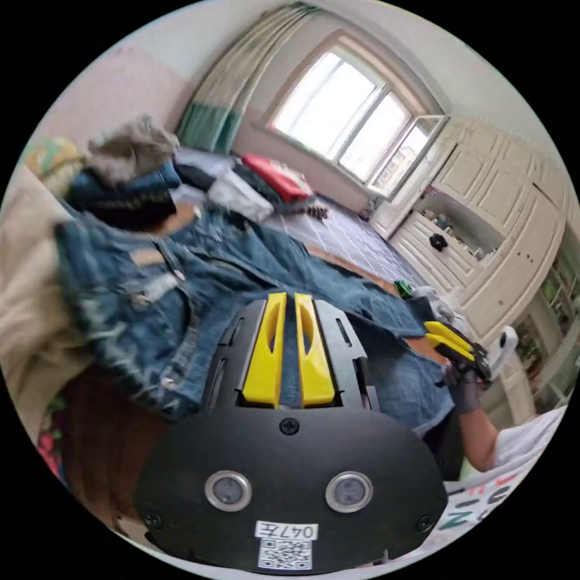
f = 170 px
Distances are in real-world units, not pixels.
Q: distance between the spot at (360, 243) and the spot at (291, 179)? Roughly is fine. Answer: ~1.2 m
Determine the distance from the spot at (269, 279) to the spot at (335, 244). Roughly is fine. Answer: ~1.0 m
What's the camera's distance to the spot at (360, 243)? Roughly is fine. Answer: ~1.9 m
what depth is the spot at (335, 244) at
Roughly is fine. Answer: ~1.3 m
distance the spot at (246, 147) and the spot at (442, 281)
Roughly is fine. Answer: ~3.7 m
